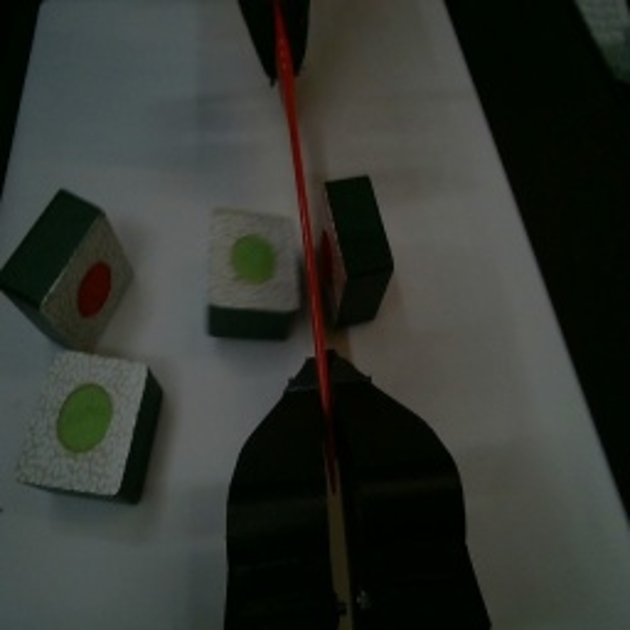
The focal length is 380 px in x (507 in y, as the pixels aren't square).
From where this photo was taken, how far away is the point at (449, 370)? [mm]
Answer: 185
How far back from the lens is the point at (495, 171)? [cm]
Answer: 23.1
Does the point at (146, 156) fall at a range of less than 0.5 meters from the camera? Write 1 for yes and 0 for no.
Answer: 1
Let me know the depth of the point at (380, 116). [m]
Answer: 0.238
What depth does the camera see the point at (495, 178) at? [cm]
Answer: 22.9
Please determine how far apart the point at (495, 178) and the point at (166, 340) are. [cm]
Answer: 20.0
